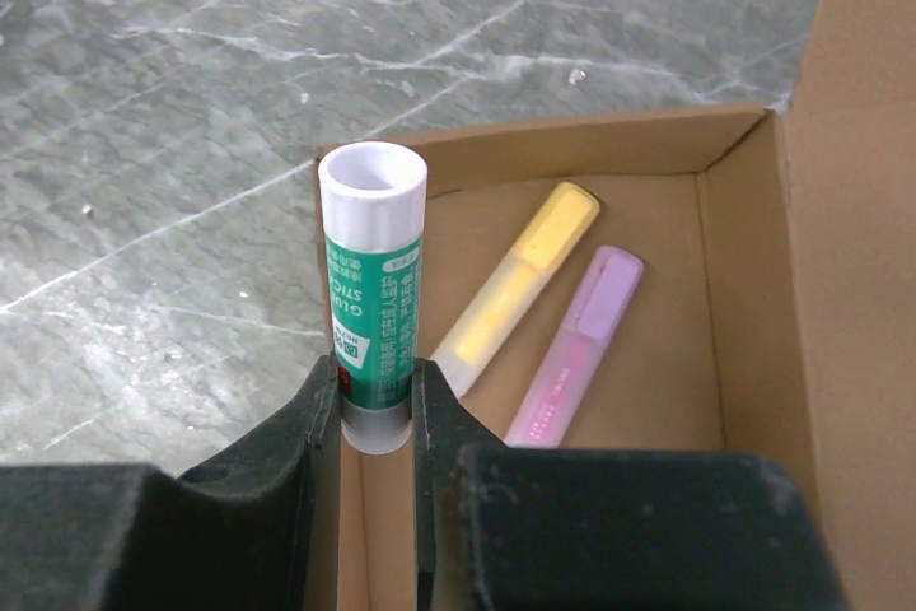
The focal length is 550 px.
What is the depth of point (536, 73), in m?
0.283
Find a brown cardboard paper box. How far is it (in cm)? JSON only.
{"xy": [769, 359], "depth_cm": 22.9}
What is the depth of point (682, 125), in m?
0.220
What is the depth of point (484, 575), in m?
0.031
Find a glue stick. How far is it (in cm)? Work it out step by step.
Position in the image: (372, 172)
Edge pixels: (330, 297), (419, 297)
Size in pixels = 419 - 330 = 89 px
Physical size ≈ 1.8 cm
Distance = focal length × physical size / size in pixels = 550 × 1.8 / 89 = 11.1 cm
